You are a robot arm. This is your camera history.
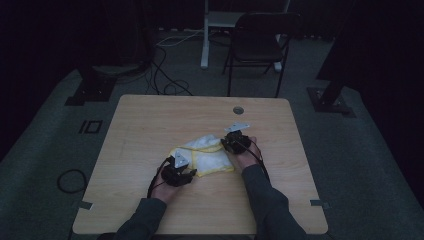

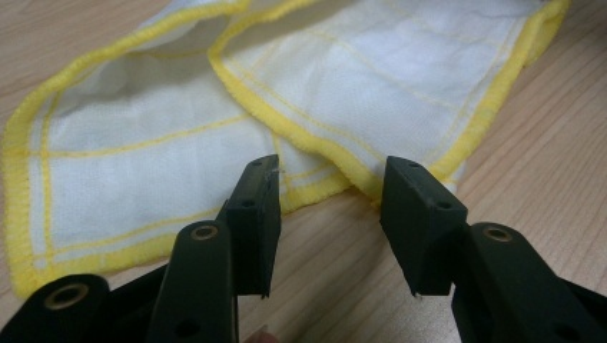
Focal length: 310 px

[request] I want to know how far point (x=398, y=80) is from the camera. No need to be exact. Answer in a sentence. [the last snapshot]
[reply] It's 124 millimetres away.
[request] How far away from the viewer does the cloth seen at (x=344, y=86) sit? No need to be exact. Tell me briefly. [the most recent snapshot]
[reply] Somewhere near 117 millimetres.
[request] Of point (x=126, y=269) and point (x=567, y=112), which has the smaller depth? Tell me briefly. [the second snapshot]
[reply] Closer: point (x=126, y=269)
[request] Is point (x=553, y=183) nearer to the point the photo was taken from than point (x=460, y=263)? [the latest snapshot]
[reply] no
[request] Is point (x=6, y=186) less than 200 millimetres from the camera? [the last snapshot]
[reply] yes
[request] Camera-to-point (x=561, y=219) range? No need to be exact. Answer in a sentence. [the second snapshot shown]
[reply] Point (x=561, y=219) sits about 112 millimetres away.
